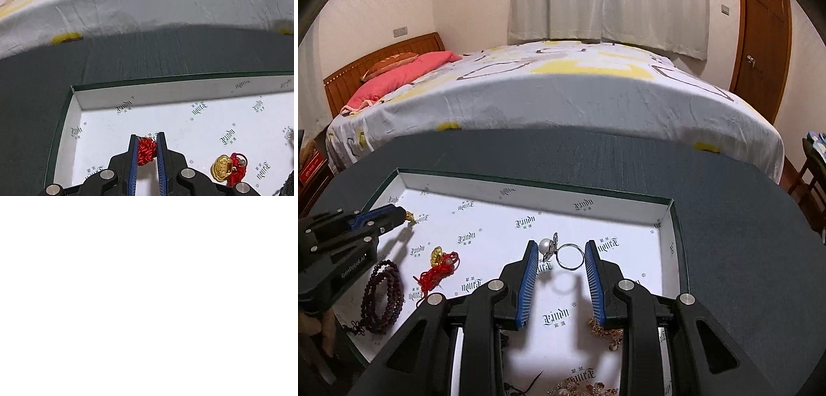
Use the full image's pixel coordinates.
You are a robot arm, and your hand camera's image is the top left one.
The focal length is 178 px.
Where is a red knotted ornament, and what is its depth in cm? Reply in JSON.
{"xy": [147, 151], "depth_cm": 11.7}
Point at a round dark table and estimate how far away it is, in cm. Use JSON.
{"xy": [0, 133], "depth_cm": 17.3}
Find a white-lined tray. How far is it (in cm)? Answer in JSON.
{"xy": [194, 90], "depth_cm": 17.4}
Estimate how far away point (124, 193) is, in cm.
6.7
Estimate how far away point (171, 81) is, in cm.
16.6
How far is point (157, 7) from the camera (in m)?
0.331
